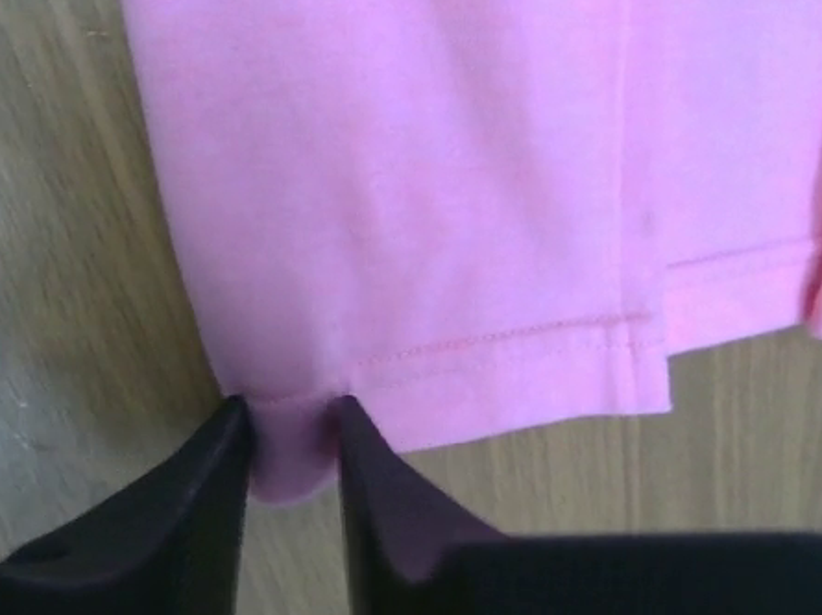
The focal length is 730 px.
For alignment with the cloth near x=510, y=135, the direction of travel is right.
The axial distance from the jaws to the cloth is 3.9 cm.
